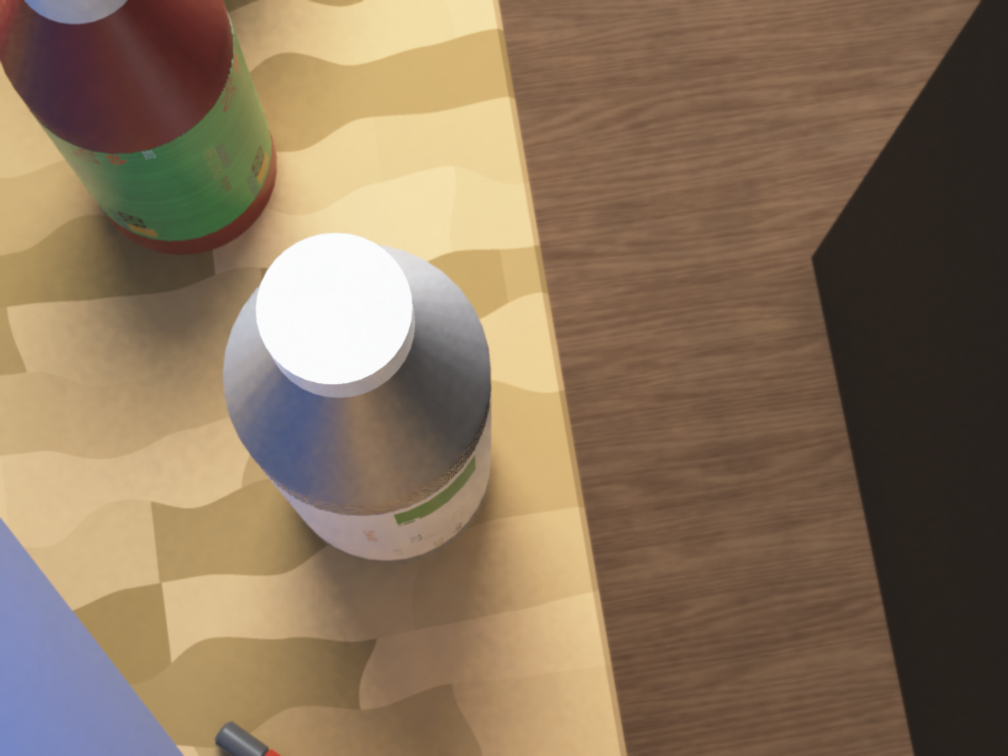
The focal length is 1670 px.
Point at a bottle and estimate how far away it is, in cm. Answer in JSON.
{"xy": [364, 396], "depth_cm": 33.9}
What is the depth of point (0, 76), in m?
0.529
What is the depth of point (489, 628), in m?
0.493
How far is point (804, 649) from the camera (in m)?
1.370
